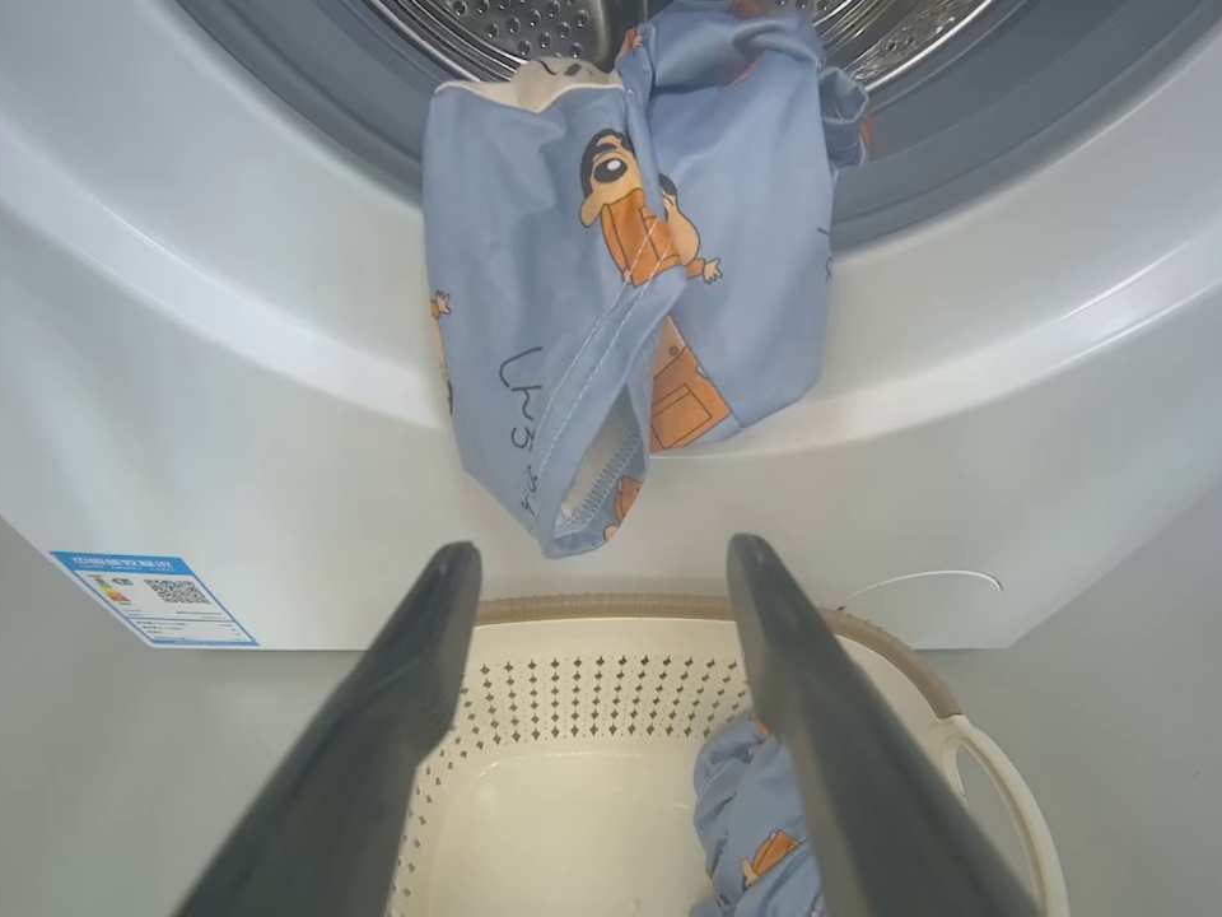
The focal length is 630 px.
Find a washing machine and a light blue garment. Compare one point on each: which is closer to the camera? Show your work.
Washing machine: at (116, 269), depth ~ 19.4 cm
Light blue garment: at (630, 182), depth ~ 16.7 cm
Compare the depths: 16.7 < 19.4
Answer: light blue garment
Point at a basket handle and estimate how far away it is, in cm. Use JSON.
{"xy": [964, 734], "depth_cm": 27.1}
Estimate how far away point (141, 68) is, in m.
0.159
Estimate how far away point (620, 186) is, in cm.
16.7
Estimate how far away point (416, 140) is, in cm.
19.8
